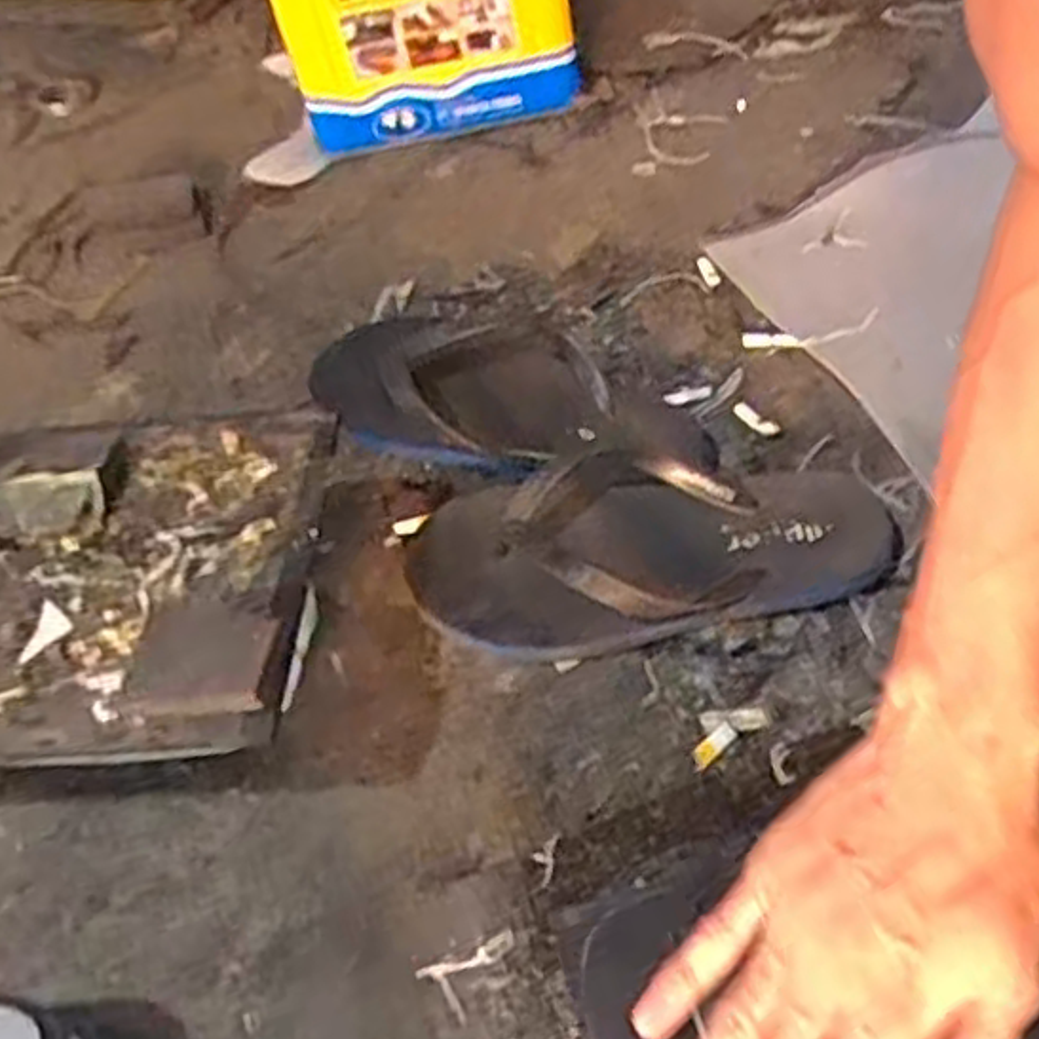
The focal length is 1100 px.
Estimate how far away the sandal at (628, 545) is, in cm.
61.1
